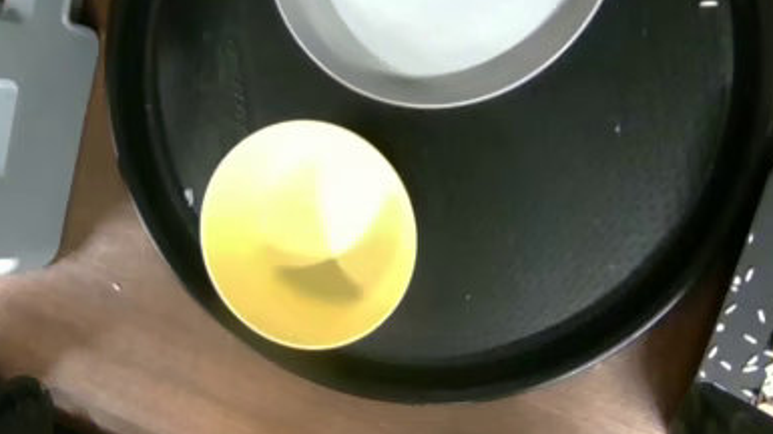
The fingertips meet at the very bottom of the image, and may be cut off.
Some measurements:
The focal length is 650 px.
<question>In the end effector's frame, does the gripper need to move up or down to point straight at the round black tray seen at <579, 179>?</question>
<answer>To aim directly at the round black tray seen at <579, 179>, the end effector must shift, in its own frame, down.</answer>
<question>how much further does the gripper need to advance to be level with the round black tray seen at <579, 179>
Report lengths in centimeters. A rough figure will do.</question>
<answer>In the pointing direction, the distance still to close between the jaws and the round black tray seen at <579, 179> is 24cm.</answer>
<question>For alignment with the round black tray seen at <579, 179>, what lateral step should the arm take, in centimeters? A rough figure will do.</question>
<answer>The side offset from the fingertips to the round black tray seen at <579, 179> works out to 12cm right.</answer>
